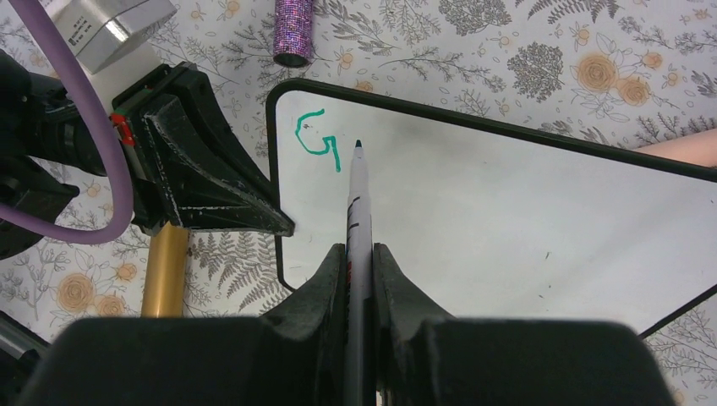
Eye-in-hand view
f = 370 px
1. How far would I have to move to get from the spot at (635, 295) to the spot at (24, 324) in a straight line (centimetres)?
54.9 cm
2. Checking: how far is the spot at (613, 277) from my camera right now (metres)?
0.244 m
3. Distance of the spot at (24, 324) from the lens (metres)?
0.368 m
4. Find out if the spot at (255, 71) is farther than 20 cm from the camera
yes
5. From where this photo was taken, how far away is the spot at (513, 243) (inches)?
9.5 in
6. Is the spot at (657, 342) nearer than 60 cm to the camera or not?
yes
